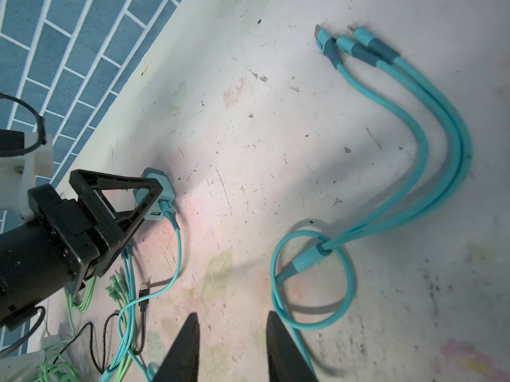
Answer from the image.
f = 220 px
Is the blue usb block on the left or right of the gripper as seen in the photo? Use a full sentence. For alignment with the blue usb block, the direction of travel is left.
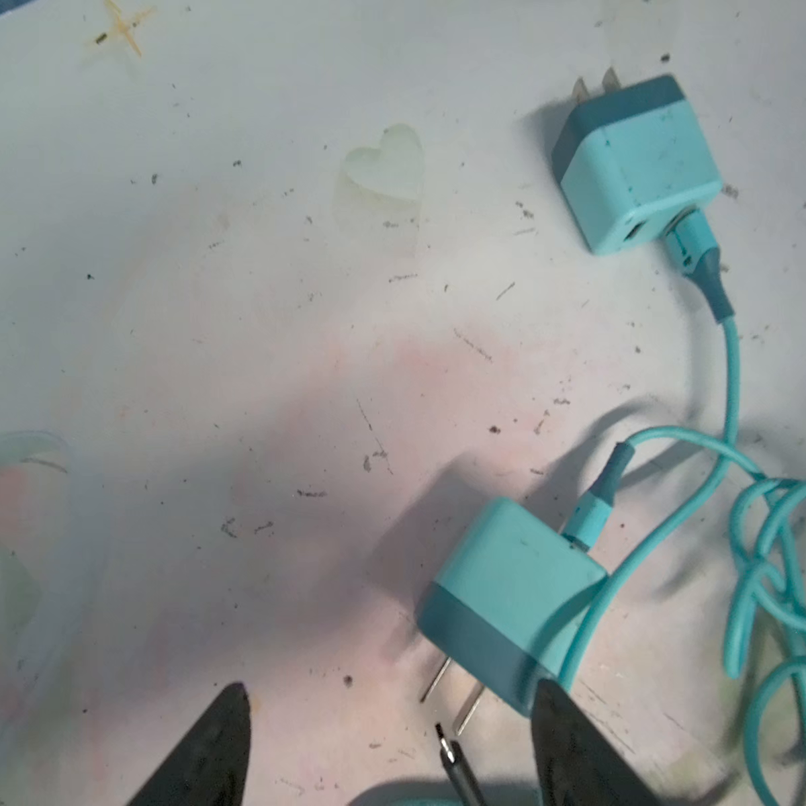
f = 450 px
Is the teal plug cube at 635,169 on the left or right of the gripper as seen in the photo? Use a full sentence. For alignment with the teal plug cube at 635,169, the direction of travel is right.
